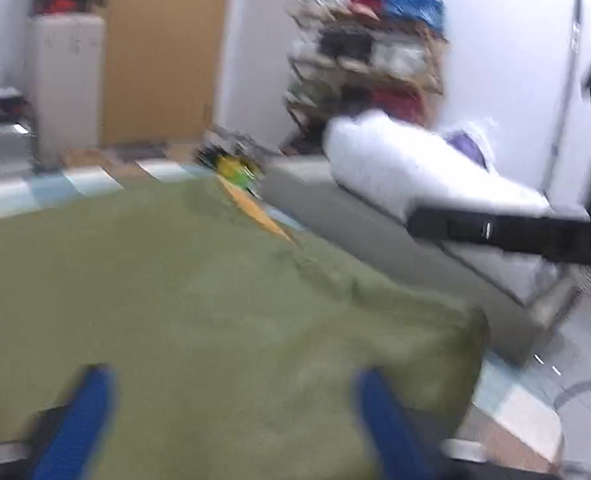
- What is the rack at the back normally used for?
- It is normally used for storing things on its shelves.
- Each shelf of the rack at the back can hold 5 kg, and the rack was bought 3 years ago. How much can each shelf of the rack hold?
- Each shelf of the rack can hold 5 kg.
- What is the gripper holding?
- The gripper doesn't appear to be holding anything.
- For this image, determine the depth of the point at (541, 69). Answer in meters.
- 1.21 metres
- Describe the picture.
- A large green cloth lies over a checkered surface in front of blue-tipped gripper fingers, with a white bundle on a grey bench and a full rack behind.
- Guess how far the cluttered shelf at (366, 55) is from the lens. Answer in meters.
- 1.39 metres
